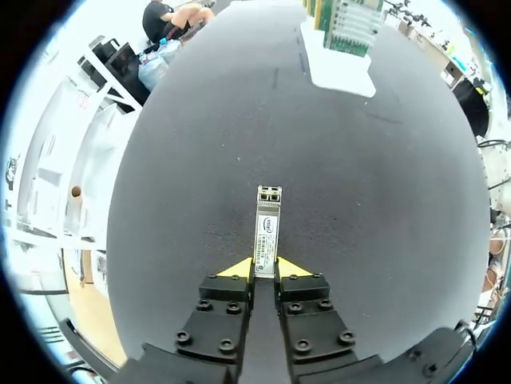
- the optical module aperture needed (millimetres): 14
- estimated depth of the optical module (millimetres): 102
